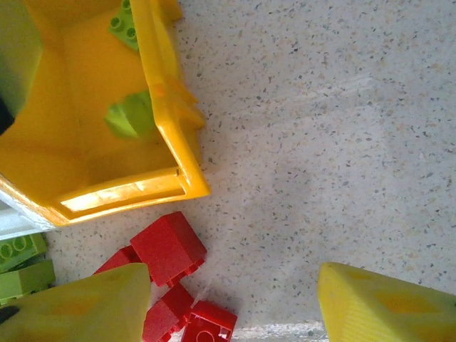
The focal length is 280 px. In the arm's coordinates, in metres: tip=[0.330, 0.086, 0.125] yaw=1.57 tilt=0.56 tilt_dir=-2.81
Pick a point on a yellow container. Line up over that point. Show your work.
Yellow container: at (65, 167)
Spot straight below the gripper: (263, 230)
Offset right in the image ≈ -0.146 m
Offset up in the image ≈ 0.048 m
Image right, in the arm's axes = (cos(yaw), sin(yaw)) = (cos(1.57), sin(1.57)) = (0.001, 1.000)
Image up, in the arm's axes = (-sin(yaw), cos(yaw)) = (-1.000, 0.001)
Move = offset right × image right + offset up × image up = -0.146 × (0.001, 1.000) + 0.048 × (-1.000, 0.001) = (-0.048, -0.146) m
New position = tip + move = (0.330, 0.086) + (-0.048, -0.146) = (0.282, -0.060) m
Length of the move = √((-0.048)² + (-0.146)²) = 0.154 m
Already lined up (within 0.02 m)? 0.154 ≥ 0.02, so no
